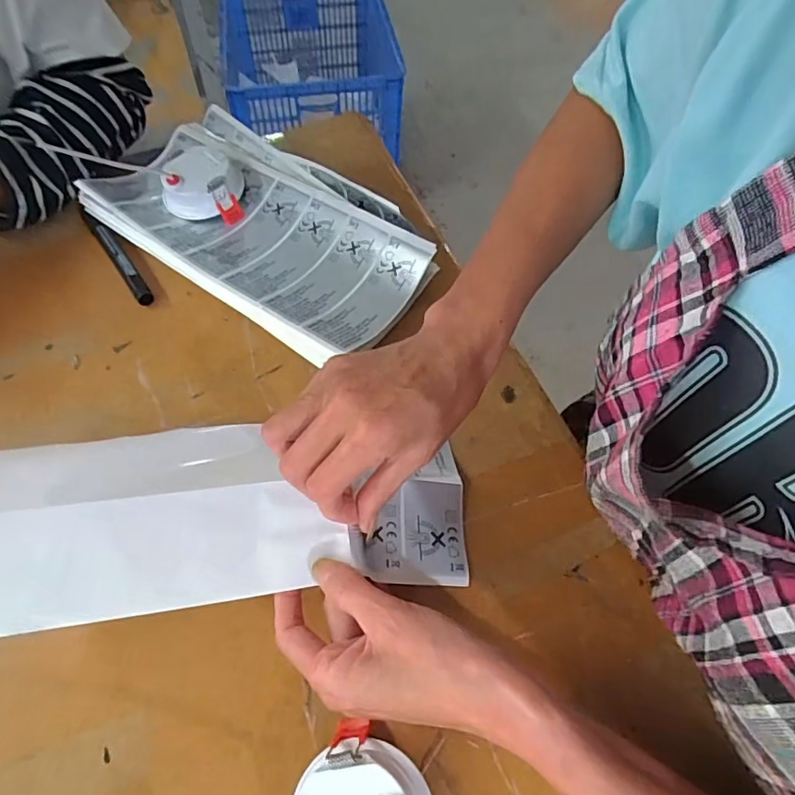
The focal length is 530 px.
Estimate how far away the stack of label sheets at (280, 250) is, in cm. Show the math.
Edges: (80, 183), (434, 270)
Actual size across the line of sight ≈ 31.4 cm
Size in pixels = sqrt((434 - 80)^2 + (270 - 183)^2) = 365 px
Depth = focal length * actual size / size in pixels = 530 * 31.4 / 365 = 45.6 cm
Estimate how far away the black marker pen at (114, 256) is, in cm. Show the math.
Edges: (83, 208), (148, 306)
Actual size across the line of sight ≈ 10.3 cm
Size in pixels = sqrt((148 - 83)^2 + (306 - 208)^2) = 118 px
Depth = focal length * actual size / size in pixels = 530 * 10.3 / 118 = 46.3 cm
